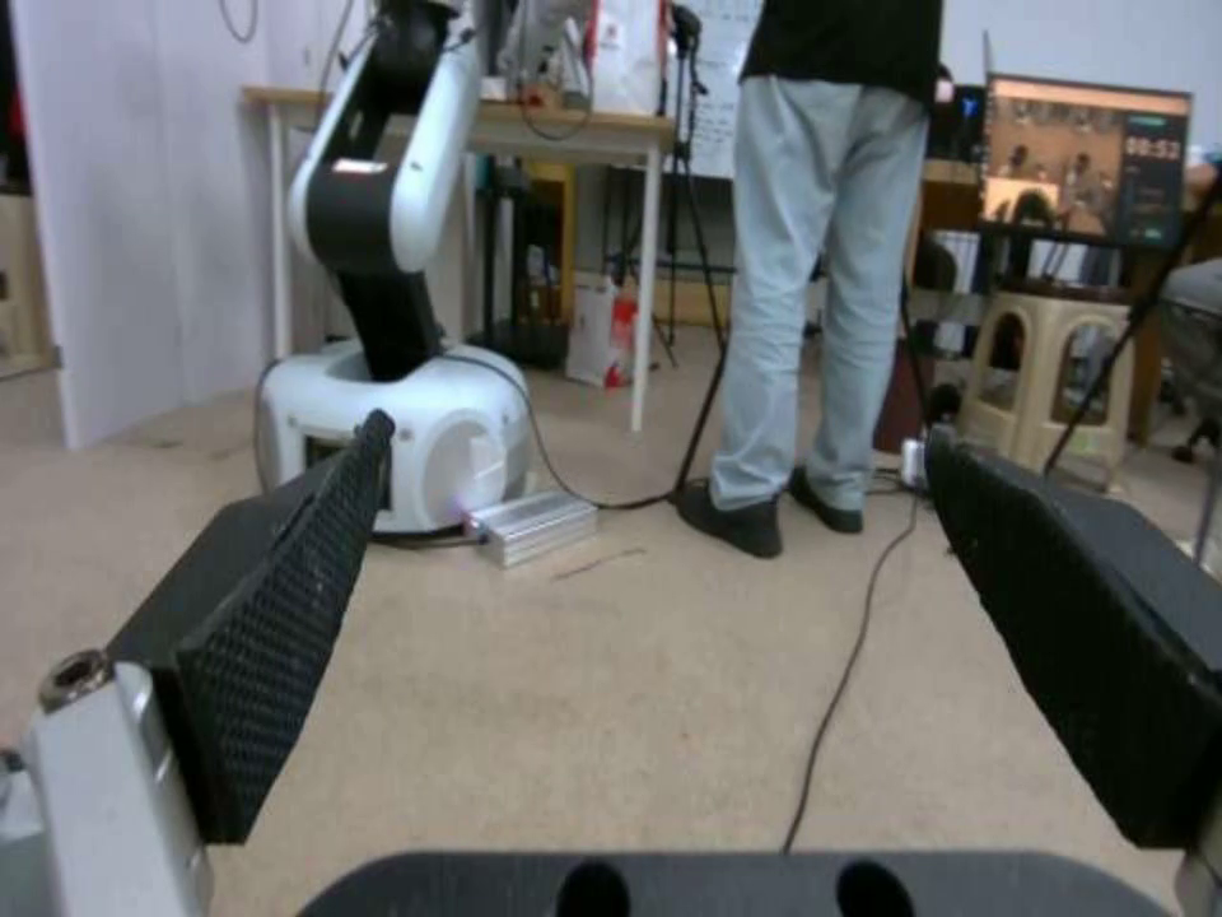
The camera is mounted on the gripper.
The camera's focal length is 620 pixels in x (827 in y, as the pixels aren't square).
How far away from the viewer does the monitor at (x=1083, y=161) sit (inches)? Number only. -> 64.4
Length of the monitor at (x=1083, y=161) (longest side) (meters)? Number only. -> 0.513
